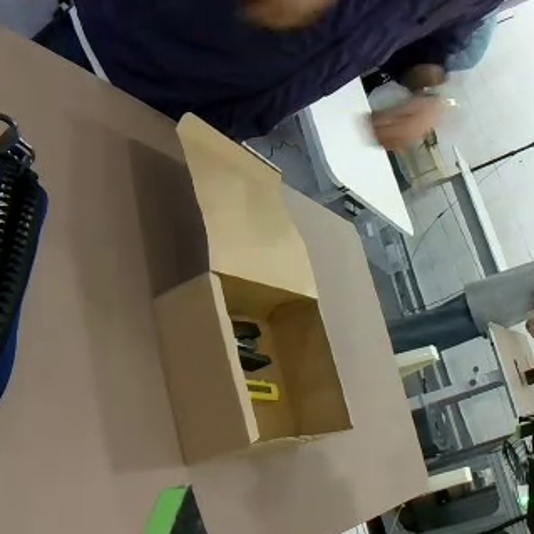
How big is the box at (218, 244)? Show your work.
True size ≈ 40.7 cm
Edges: (187, 117), (268, 442)
Size in pixels = √((268 - 187)² + (442 - 117)²) = 335 px
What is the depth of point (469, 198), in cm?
366.1
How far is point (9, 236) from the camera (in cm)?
37.6
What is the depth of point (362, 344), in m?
1.13
